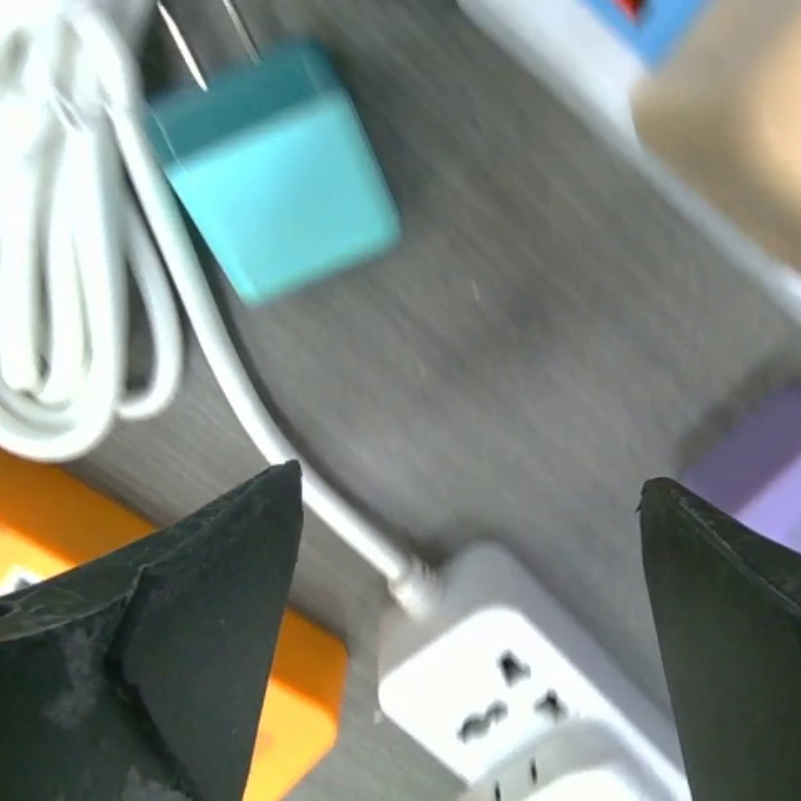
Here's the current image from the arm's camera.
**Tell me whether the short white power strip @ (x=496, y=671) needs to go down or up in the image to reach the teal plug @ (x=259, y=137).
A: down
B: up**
B: up

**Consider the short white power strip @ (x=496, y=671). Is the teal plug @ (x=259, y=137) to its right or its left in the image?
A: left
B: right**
A: left

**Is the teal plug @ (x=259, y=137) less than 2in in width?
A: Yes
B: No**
A: Yes

